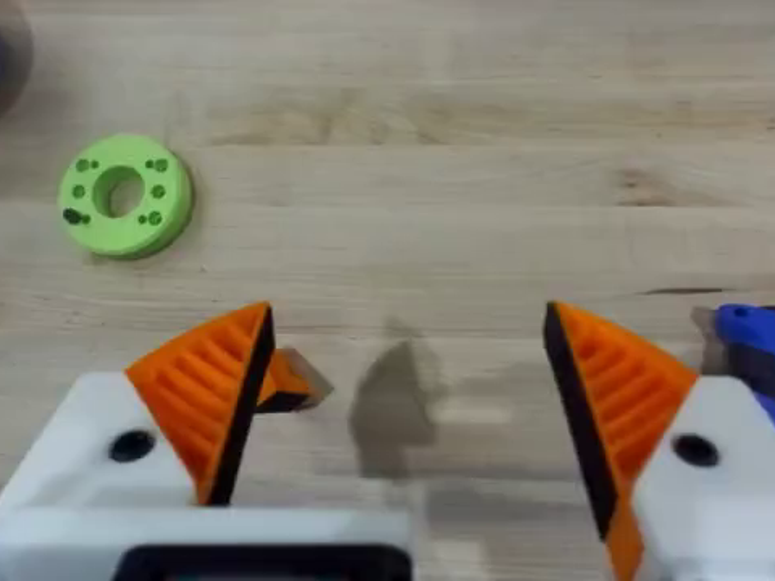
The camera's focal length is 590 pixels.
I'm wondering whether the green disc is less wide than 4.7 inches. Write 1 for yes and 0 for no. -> 1
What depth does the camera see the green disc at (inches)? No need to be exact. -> 16 inches.
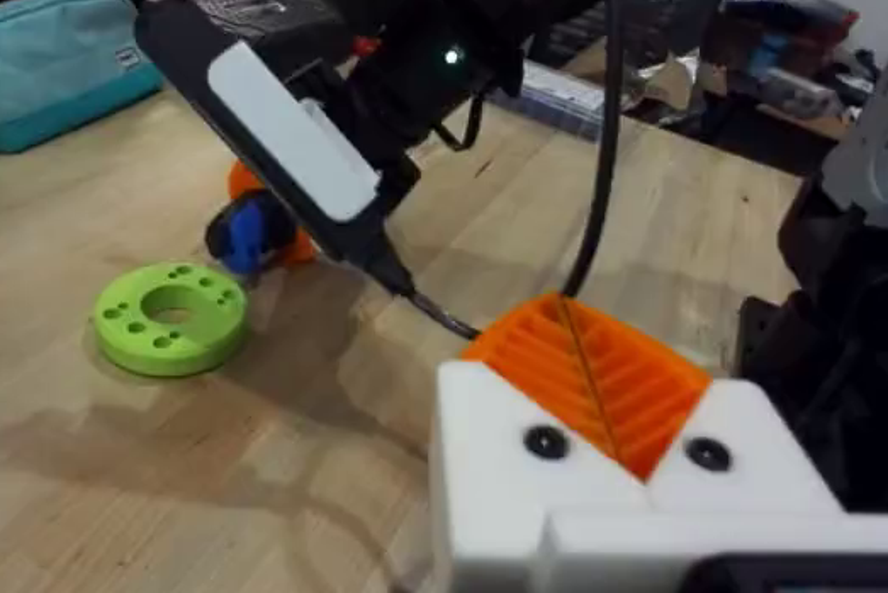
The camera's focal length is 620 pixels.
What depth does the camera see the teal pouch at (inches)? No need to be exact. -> 20 inches.
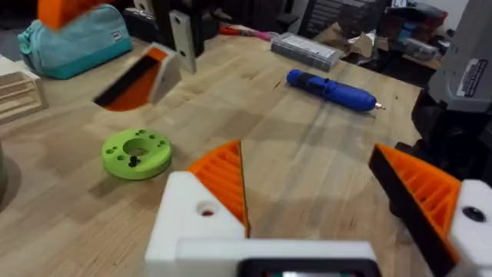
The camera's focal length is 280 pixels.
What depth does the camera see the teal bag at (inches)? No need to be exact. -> 20 inches.
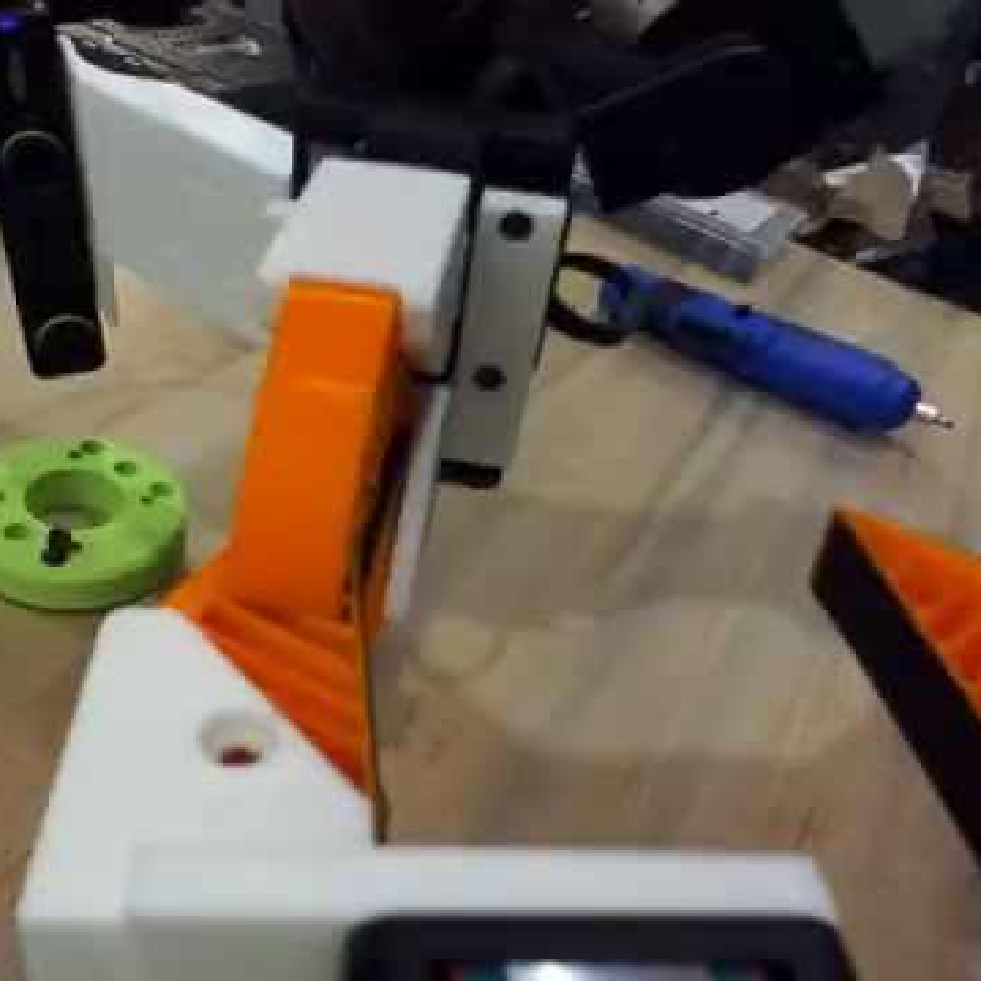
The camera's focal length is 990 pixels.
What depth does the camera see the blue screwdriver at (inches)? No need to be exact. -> 24 inches.
